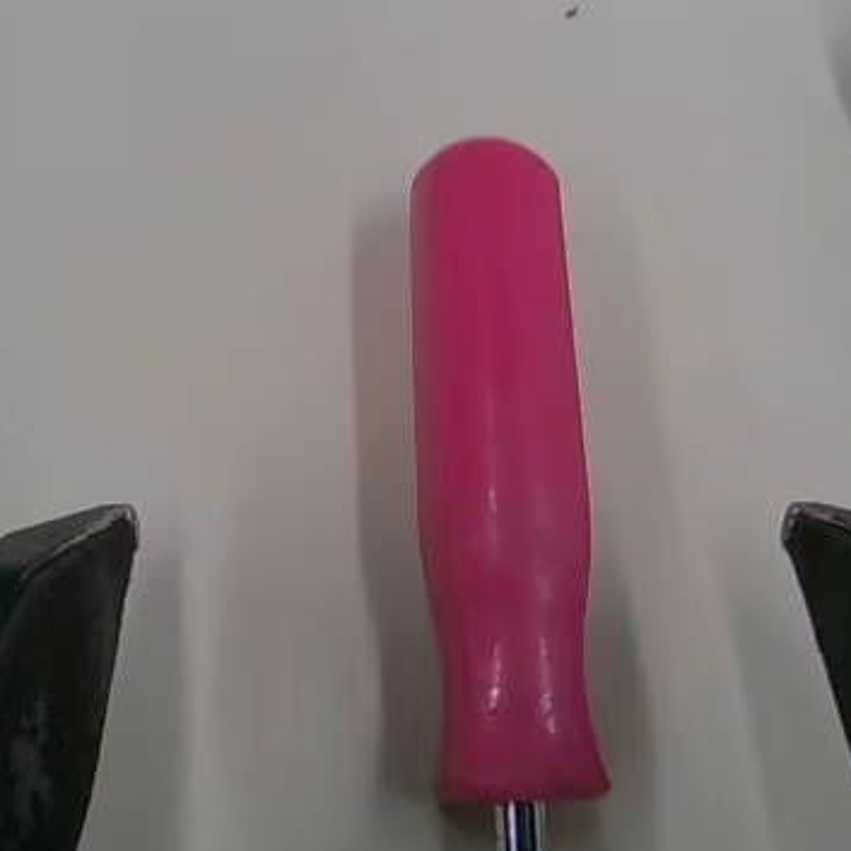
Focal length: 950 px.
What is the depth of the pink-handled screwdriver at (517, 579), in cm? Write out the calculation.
Real span: about 1.8 cm
Opposite edges: (427, 586), (586, 575)
Span in pixels = sqrt((586 - 427)^2 + (586 - 575)^2) = 159 px
Distance = focal length * real span / span in pixels = 950 * 1.8 / 159 = 10.8 cm
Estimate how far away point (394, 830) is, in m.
0.111
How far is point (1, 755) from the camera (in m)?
0.066
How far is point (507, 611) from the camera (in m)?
0.105
